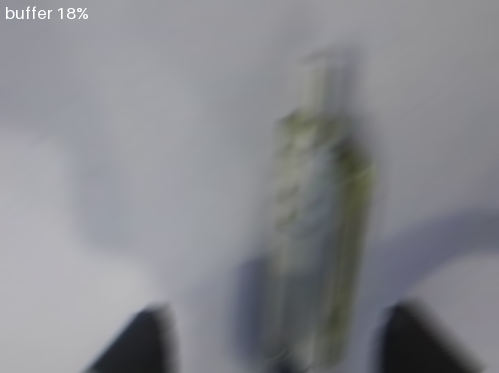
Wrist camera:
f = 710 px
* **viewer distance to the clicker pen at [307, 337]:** 13.0 centimetres.
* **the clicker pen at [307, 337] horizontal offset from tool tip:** Right: 0.7 centimetres.
